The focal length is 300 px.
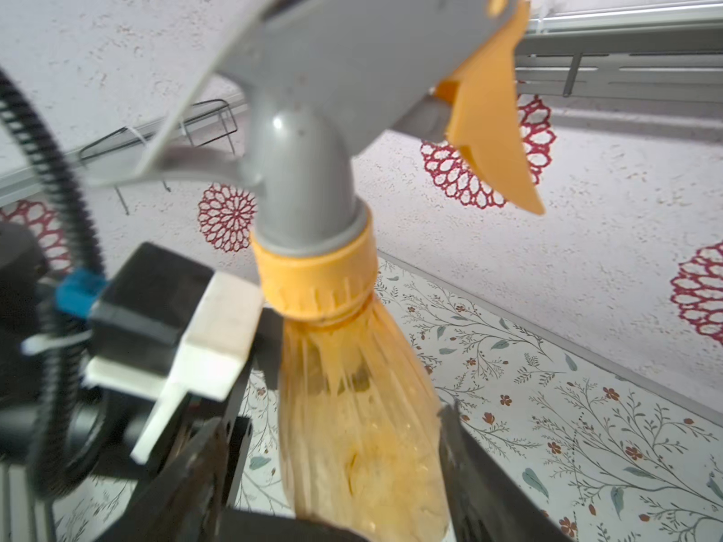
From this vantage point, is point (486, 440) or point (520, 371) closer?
point (486, 440)

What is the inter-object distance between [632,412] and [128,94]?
2.832 ft

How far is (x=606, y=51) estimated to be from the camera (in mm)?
253

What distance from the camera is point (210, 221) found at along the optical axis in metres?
0.614

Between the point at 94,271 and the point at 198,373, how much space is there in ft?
0.169

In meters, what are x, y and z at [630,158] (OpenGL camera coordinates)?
(0.320, 0.127, -0.393)

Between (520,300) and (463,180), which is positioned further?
(520,300)

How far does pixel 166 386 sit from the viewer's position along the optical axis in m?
0.094

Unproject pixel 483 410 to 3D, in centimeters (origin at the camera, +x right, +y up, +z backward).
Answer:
(18.1, -19.5, -48.1)

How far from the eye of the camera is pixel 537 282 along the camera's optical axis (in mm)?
563

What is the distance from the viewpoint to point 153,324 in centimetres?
8.3

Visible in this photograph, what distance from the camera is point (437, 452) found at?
0.102 meters

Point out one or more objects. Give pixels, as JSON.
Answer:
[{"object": "orange collar", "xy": [315, 277]}]

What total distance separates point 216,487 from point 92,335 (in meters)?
0.057

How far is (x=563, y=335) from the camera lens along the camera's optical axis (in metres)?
0.582

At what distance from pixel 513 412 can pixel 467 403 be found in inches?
2.50

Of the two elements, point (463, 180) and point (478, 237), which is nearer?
point (463, 180)

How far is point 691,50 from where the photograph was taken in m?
0.228
